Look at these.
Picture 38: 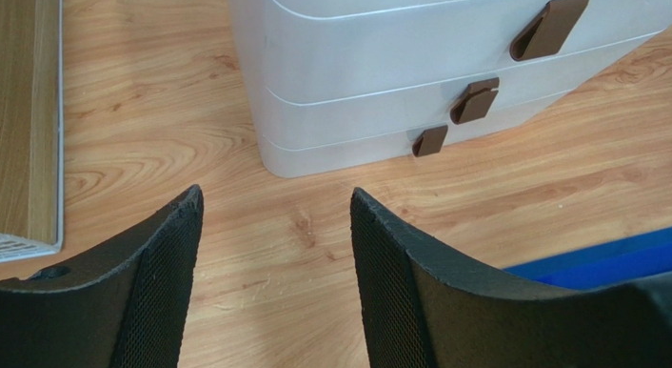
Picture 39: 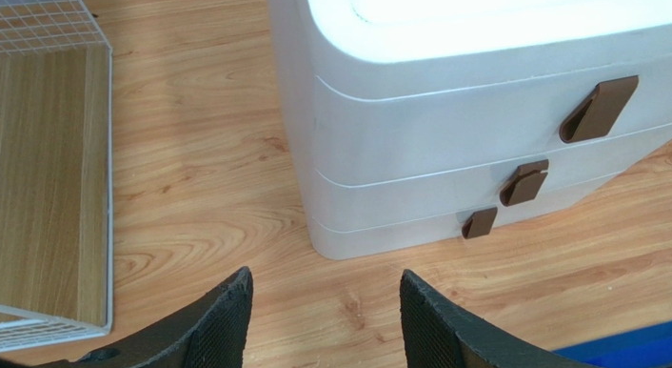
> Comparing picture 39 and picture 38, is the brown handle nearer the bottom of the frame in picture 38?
No.
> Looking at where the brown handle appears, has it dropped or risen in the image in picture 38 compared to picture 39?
Risen.
